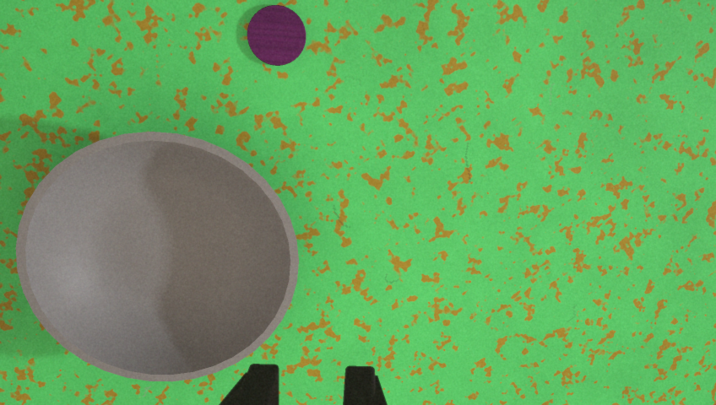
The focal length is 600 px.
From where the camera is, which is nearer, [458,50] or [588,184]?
[458,50]

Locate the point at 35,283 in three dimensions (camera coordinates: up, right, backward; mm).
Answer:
(-28, -111, -207)

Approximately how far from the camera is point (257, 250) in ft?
0.756

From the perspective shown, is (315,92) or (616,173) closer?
(315,92)

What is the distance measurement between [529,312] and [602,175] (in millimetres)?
68

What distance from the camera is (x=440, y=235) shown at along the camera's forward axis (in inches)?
9.79

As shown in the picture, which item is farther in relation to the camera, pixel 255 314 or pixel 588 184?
pixel 588 184

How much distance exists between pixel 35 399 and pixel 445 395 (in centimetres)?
17.6

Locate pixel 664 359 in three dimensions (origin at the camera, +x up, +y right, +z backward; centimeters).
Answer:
(-7.5, 14.6, -28.5)

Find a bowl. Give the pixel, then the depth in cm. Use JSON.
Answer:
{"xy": [157, 256], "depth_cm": 23.0}

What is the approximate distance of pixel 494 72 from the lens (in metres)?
0.230

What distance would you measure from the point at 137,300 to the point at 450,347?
5.28 inches

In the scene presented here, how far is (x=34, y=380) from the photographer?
244 millimetres

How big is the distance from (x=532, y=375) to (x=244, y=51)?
0.192m

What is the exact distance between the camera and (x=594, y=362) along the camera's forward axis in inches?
11.03

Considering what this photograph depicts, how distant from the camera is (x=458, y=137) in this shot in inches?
9.30

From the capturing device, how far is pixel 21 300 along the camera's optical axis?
0.764 ft

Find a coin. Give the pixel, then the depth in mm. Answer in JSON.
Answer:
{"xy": [276, 35], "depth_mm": 213}

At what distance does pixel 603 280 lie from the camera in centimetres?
26.7
